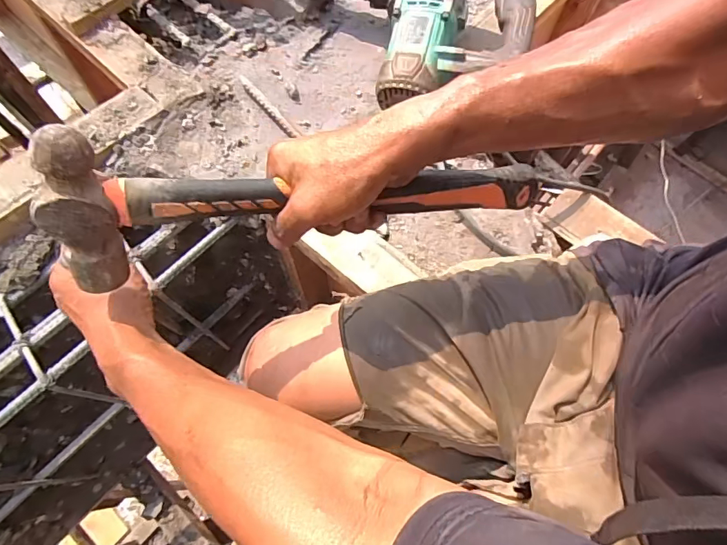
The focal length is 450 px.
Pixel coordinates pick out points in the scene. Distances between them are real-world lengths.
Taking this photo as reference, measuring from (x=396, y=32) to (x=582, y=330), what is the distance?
444mm

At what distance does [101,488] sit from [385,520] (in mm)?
780

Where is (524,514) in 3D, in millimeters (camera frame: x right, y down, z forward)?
(62, 93, 174)

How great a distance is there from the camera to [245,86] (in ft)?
2.109

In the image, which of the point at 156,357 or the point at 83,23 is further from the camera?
the point at 83,23

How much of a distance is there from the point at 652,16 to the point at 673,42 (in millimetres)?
21

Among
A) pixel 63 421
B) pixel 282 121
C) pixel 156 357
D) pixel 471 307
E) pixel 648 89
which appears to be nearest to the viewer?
pixel 648 89

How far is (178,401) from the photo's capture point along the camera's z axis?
0.904 feet

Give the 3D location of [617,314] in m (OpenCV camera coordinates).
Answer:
(0.208, 0.034, 0.371)

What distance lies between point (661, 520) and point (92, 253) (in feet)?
1.182

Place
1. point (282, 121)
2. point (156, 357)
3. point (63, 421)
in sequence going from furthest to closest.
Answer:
1. point (63, 421)
2. point (282, 121)
3. point (156, 357)

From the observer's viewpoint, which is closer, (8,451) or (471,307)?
(471,307)

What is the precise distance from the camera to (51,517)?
0.722m

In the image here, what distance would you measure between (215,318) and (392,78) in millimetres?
455

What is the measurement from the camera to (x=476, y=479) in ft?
1.469

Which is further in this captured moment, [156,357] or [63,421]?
[63,421]

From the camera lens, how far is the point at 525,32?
0.574m

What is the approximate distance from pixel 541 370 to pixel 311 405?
8.25 inches

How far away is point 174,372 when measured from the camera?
301mm

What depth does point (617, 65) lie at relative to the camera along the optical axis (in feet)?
0.875

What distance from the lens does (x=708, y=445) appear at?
220 millimetres

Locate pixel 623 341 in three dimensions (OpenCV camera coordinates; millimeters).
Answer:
(209, 56, 365)

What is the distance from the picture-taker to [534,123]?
290 millimetres
